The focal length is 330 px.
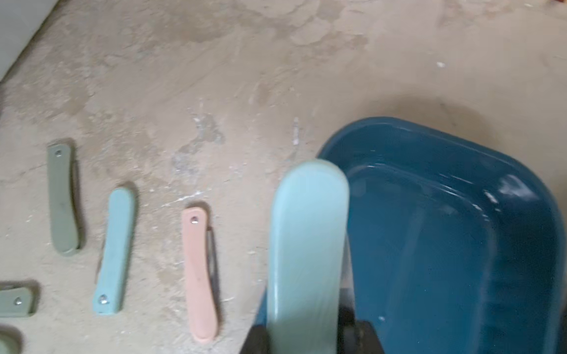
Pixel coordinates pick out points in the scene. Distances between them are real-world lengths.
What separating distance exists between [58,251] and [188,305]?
0.399ft

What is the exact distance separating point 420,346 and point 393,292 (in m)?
0.04

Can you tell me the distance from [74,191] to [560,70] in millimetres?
462

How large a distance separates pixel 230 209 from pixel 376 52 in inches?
7.81

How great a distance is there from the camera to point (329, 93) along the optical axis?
1.027ft

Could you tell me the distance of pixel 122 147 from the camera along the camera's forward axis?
32.3cm

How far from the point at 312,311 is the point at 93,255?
0.27 meters

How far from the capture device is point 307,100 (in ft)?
1.03

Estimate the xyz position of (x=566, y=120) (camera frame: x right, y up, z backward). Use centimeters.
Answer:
(25.5, 4.8, -28.1)

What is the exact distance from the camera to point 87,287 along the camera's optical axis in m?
0.30

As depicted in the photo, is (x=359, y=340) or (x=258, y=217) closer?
(x=359, y=340)

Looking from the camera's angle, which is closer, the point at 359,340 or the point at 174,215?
the point at 359,340

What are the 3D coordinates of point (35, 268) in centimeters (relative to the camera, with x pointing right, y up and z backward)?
(-21.1, -7.3, -30.4)

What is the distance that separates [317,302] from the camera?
0.09 meters

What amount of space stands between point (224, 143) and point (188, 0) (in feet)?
0.54

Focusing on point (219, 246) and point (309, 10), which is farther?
point (309, 10)

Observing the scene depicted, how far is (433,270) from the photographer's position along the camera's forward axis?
26.1cm

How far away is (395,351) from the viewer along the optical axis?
25.1 centimetres

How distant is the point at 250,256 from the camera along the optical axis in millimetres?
286

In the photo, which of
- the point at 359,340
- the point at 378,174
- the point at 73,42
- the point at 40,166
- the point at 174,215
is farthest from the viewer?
the point at 73,42

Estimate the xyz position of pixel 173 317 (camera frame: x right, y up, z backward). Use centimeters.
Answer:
(-8.8, -10.5, -28.1)

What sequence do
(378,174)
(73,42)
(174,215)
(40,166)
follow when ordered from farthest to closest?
(73,42) → (40,166) → (174,215) → (378,174)

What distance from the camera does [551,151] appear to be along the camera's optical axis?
27.7 centimetres
